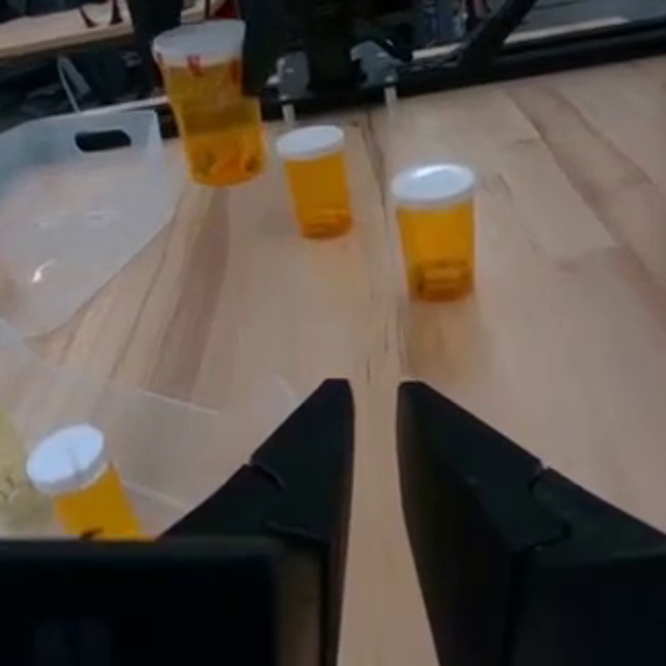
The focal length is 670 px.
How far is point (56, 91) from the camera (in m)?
3.57
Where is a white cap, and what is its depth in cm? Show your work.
Position in the image: (64, 463)
Edges: (28, 463), (104, 456)
Size in the image = sqrt((104 - 28)**2 + (463 - 456)**2) = 76 px
Physical size ~ 2.6 cm
Depth = focal length * physical size / size in the image = 670 * 2.6 / 76 = 22.9 cm
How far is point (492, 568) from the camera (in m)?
0.07
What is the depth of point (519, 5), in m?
0.69
